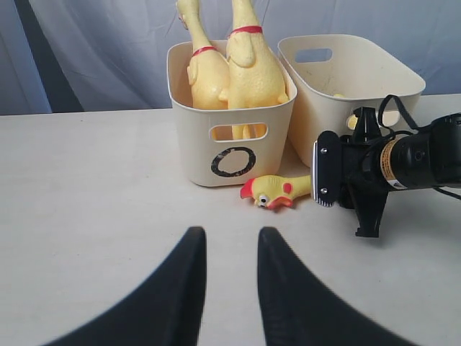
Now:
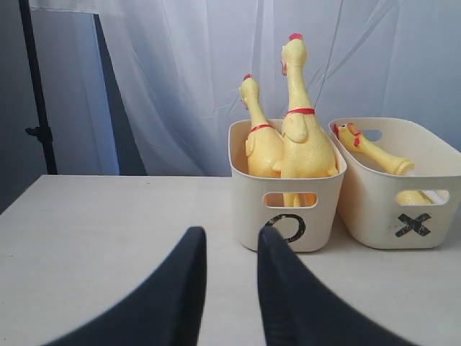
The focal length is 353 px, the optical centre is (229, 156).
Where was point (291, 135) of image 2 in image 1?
[237, 59]
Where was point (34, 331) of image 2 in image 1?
out of view
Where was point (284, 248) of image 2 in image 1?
on the gripper
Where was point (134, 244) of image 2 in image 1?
[70, 191]
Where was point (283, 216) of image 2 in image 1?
[232, 150]
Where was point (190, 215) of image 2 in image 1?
[132, 153]
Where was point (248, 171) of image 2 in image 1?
[192, 103]
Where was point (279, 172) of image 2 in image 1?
[226, 102]
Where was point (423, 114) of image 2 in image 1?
[373, 28]
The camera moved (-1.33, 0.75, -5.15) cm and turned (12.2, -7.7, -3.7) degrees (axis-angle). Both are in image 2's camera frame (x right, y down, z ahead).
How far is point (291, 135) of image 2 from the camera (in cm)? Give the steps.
Match in image 1: (237, 59)
Lens distortion: small
Without the rotation = (237, 59) rotated by (-12.2, 7.7, 3.7) degrees = (288, 138)
Disparity in x = 288 - 291 = -3 px, too small to triangulate
Depth ≈ 56.4 cm
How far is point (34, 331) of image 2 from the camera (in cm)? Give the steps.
Match in image 1: out of view, so can't triangulate
Depth ≈ 44.3 cm
